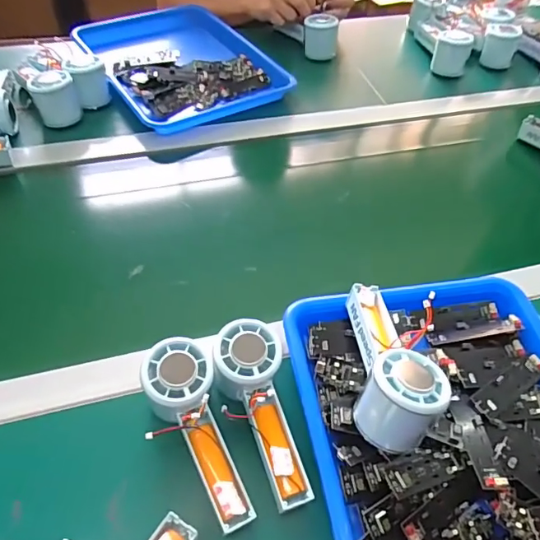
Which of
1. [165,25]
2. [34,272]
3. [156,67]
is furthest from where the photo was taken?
[34,272]

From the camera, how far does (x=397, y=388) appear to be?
0.34m

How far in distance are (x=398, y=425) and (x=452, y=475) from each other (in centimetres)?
6.4

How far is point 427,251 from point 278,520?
1.24 metres

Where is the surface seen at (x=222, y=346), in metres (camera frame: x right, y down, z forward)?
(-0.040, 0.064, 0.410)

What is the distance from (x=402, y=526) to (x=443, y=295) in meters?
0.24

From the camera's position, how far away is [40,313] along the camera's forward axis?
4.712ft

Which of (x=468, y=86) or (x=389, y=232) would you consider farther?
(x=389, y=232)

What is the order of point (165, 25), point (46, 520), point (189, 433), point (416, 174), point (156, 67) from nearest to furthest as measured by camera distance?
point (189, 433), point (46, 520), point (156, 67), point (165, 25), point (416, 174)

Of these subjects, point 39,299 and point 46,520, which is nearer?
point 46,520

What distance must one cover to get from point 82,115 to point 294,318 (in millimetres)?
462

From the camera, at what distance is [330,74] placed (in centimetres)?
88.0

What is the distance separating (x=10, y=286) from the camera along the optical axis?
4.505ft

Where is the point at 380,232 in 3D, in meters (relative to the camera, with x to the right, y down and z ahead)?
(0.346, -0.117, 1.511)

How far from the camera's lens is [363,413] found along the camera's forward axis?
14.77 inches

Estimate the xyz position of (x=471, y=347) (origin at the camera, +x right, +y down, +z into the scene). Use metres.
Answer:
(0.195, 0.075, 0.469)

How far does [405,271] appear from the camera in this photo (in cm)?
153.2

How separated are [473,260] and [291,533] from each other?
1.17 meters

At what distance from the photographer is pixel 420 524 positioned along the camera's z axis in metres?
0.36

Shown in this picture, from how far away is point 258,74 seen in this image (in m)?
0.78

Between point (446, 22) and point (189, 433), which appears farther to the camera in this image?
point (446, 22)

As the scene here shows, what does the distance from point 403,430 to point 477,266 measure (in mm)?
1111

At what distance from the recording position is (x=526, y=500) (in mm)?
375
